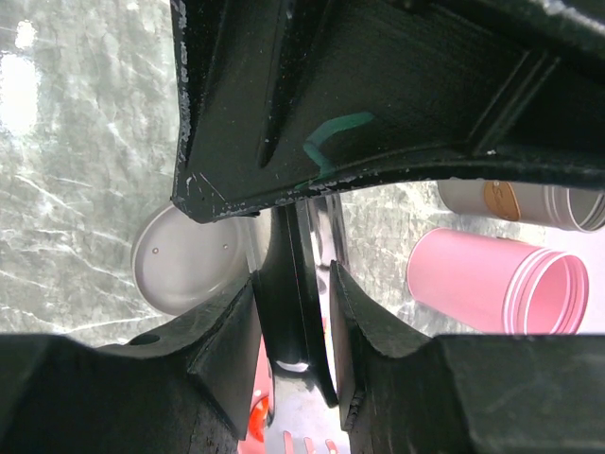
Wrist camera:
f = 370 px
1. The grey cup at column 558, row 207 — depth?
(A) 34.3 cm (B) 70.0 cm (C) 142.7 cm (D) 16.8 cm
A
2. Depth to the spot at pixel column 357, row 351, please.
(A) 10.7 cm (B) 6.6 cm (C) 4.1 cm
B
3. Checking: how far is the spot at pixel column 357, row 351 from the grey cup at column 558, row 207?
(A) 214.2 cm (B) 35.8 cm (C) 118.0 cm (D) 65.0 cm
B
4. Which object has the greater depth, the spot at pixel column 95, row 322 or the spot at pixel column 421, row 125?
(A) the spot at pixel column 95, row 322 (B) the spot at pixel column 421, row 125
A
5. Does the gap between the lens and the spot at pixel column 96, row 76 exceed 50 cm?
(A) No (B) Yes
A
